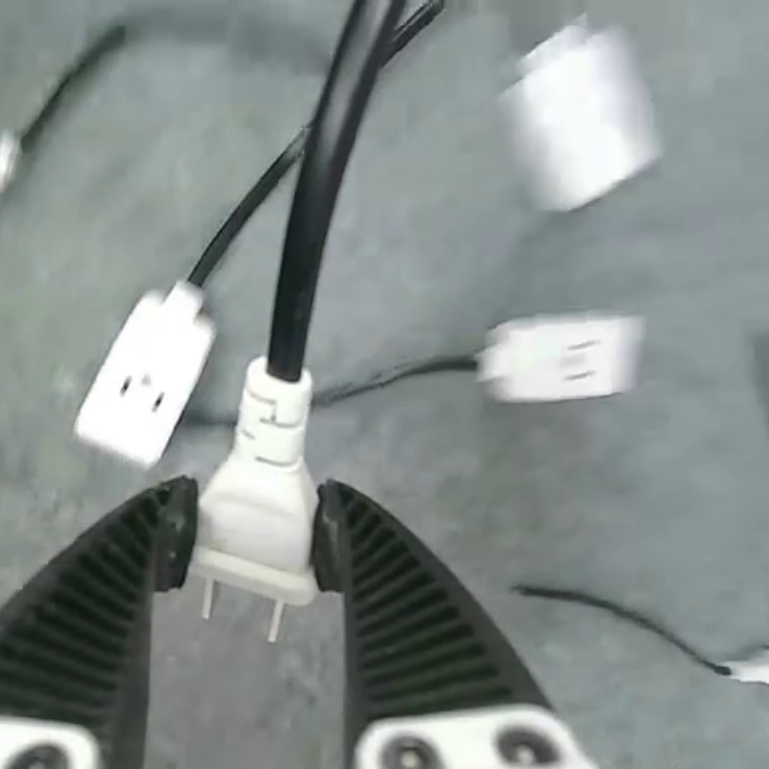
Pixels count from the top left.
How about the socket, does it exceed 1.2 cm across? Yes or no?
yes
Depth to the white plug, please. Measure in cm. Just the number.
12.6
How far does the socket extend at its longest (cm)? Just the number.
6.5
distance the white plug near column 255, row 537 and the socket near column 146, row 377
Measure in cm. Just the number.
12.1
